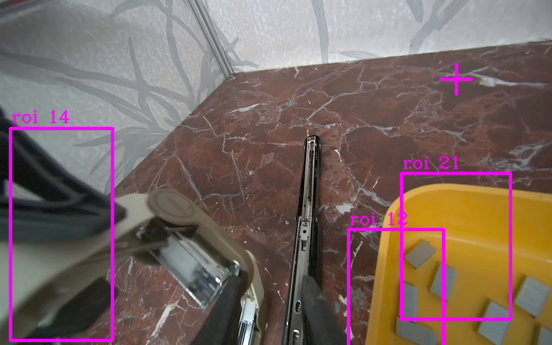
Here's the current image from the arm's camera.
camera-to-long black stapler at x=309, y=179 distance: 26.9cm
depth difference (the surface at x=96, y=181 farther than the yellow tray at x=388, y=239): 37.6cm
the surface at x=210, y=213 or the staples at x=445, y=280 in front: the staples at x=445, y=280
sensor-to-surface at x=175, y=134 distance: 57.6cm
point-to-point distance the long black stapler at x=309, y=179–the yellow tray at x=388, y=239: 12.7cm
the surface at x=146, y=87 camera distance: 57.9cm
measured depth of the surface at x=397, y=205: 17.0cm
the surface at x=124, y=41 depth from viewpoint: 52.1cm
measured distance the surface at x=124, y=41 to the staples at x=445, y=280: 77.1cm
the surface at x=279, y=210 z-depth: 28.9cm
